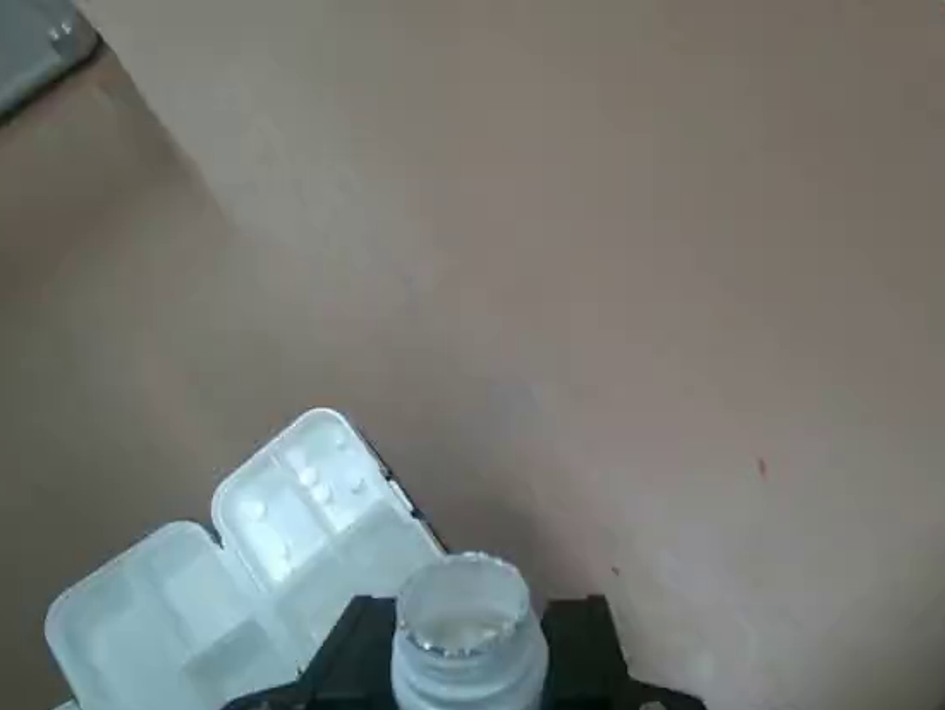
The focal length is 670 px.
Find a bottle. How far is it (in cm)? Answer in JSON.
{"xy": [471, 657], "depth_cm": 10.9}
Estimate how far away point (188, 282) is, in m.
0.33
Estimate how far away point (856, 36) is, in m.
0.33
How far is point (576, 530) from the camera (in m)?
0.29
